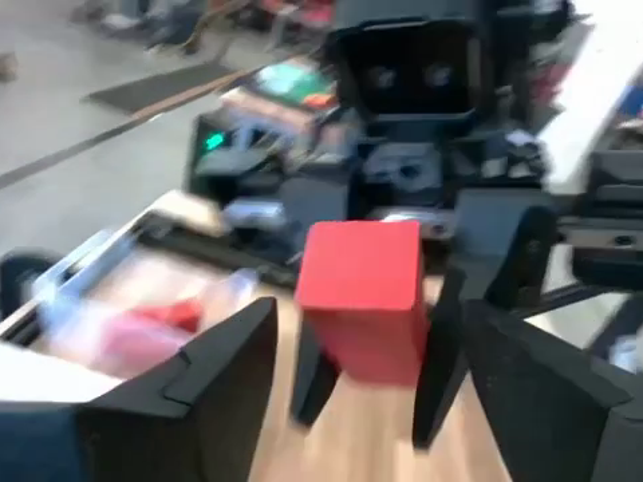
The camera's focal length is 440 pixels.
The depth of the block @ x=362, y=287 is 110 mm.
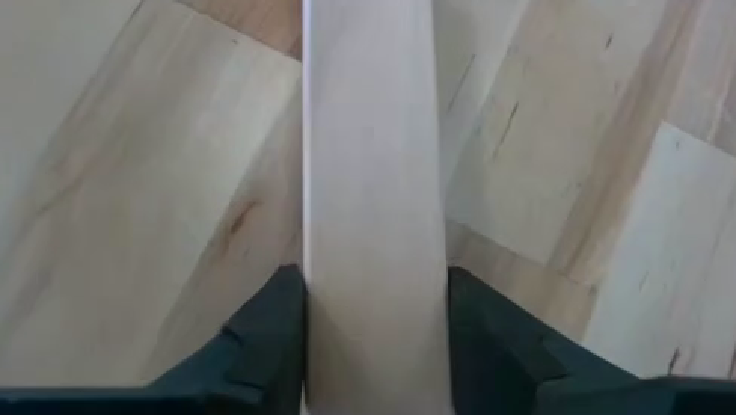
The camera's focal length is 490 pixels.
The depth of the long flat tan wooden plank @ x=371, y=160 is 96 mm.
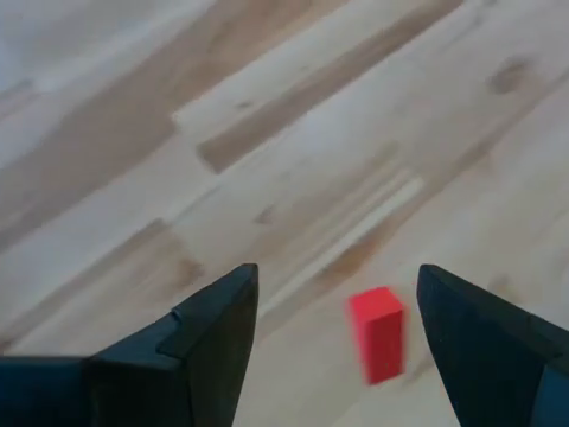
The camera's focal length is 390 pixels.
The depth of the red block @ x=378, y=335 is 251 mm.
